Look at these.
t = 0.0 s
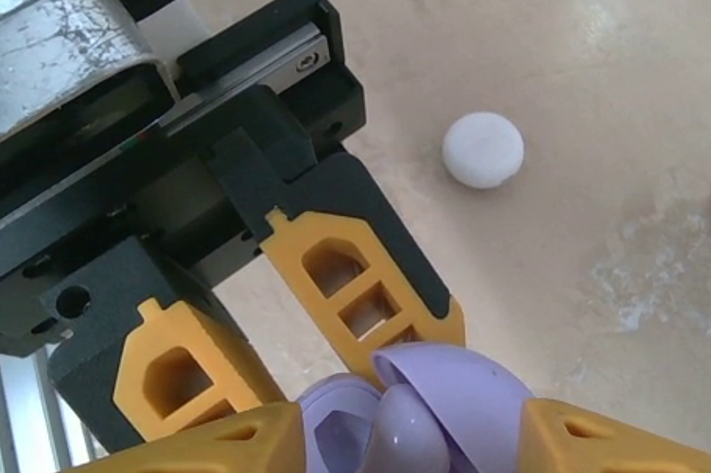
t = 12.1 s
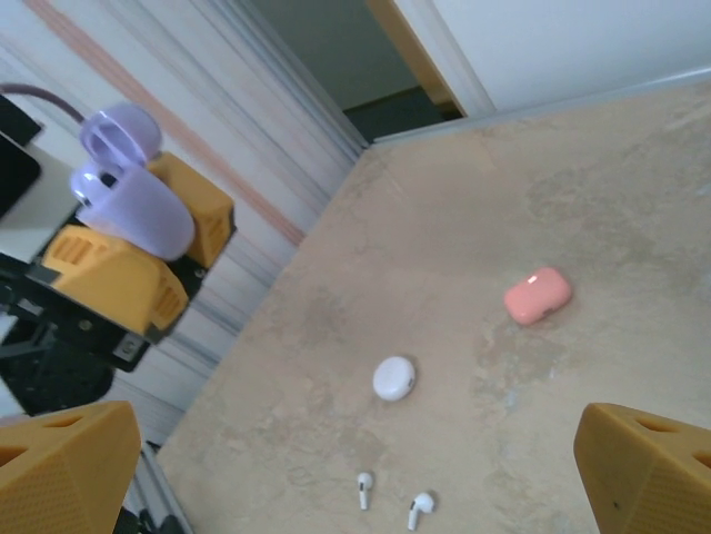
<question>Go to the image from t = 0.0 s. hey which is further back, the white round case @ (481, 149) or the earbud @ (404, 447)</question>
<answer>white round case</answer>
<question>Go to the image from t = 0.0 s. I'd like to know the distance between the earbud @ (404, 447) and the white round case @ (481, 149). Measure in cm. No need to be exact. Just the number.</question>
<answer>29</answer>
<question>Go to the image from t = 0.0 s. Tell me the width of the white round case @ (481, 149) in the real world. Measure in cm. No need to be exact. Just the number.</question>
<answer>5</answer>
